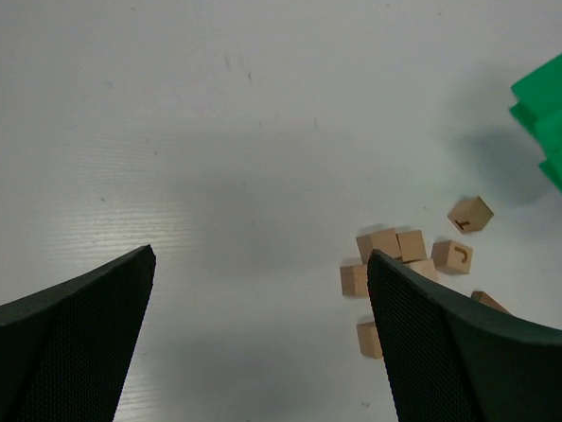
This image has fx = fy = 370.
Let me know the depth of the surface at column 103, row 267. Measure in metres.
0.120 metres
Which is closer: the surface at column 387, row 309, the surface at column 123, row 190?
the surface at column 387, row 309
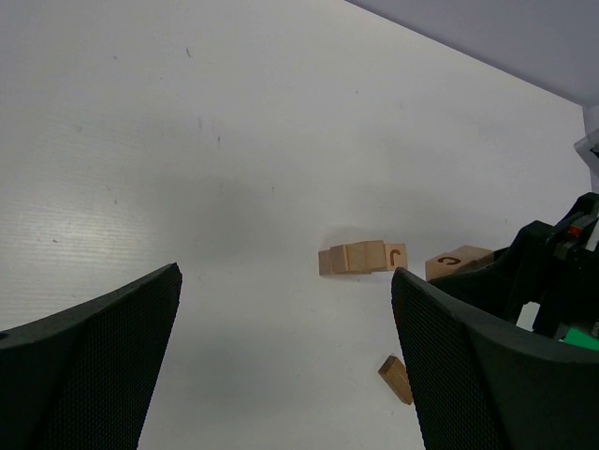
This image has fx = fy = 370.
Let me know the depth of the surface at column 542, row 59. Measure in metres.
0.684 metres
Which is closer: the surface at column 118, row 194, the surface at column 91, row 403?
the surface at column 91, row 403
